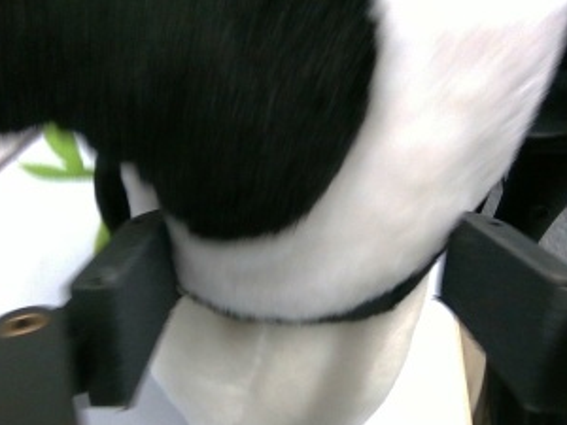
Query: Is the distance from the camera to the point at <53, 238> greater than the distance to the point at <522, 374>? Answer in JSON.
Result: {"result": true}
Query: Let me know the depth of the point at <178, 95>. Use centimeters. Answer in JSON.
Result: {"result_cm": 7.3}
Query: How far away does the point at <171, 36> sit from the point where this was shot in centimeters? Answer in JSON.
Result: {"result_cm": 7.3}
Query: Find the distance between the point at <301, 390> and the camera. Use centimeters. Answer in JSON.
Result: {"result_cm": 11.1}
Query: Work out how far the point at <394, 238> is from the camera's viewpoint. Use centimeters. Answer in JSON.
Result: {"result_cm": 8.6}
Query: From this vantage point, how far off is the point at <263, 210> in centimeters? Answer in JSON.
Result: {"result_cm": 7.9}
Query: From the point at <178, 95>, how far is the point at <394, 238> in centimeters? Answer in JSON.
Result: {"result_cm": 5.1}
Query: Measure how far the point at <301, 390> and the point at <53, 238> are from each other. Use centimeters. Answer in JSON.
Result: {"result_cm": 20.6}
